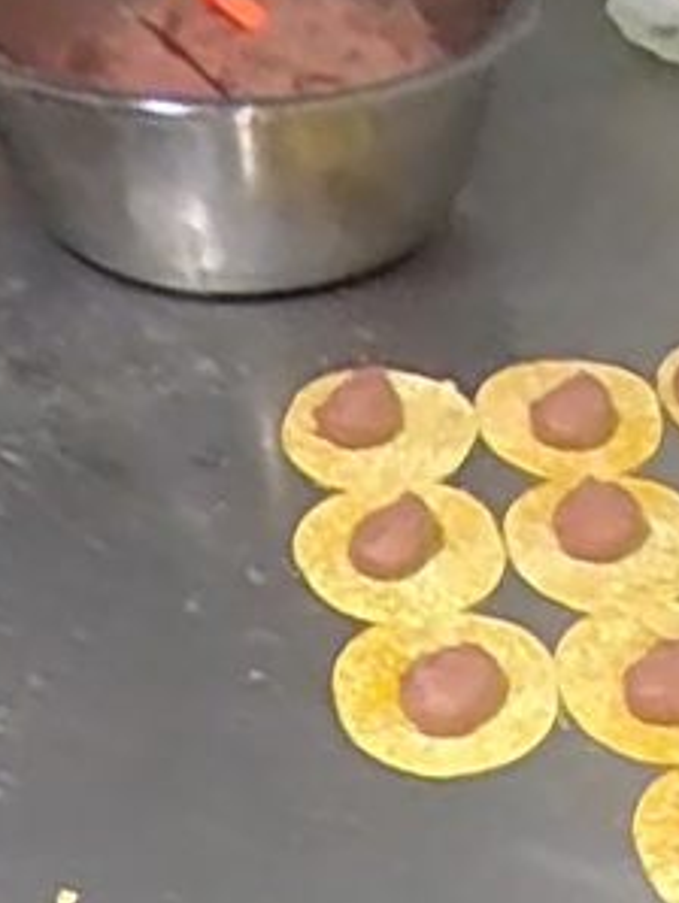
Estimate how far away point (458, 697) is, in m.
0.642
